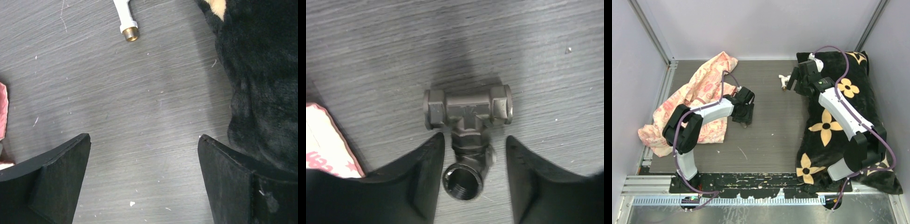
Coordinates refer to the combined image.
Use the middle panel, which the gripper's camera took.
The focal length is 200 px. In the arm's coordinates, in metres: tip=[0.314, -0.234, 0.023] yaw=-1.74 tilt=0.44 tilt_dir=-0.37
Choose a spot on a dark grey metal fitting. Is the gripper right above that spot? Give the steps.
Dark grey metal fitting: at (466, 116)
Where the gripper would land: (474, 137)
Gap right in the picture ≈ -0.006 m
Gap up in the picture ≈ 0.026 m
Picture right, in the arm's axes = (cos(yaw), sin(yaw)) = (cos(-1.74), sin(-1.74)) = (-0.168, -0.986)
Picture up, in the arm's axes = (-sin(yaw), cos(yaw)) = (0.986, -0.168)
Move = gap right × picture right + gap up × picture up = -0.006 × (-0.168, -0.986) + 0.026 × (0.986, -0.168) = (0.027, 0.002) m
Target = tip + move = (0.314, -0.234) + (0.027, 0.002) = (0.341, -0.232) m
Distance to move = √(0.027² + 0.002²) = 0.027 m
Lined up (within 0.02 m)? 0.027 ≥ 0.02, so no
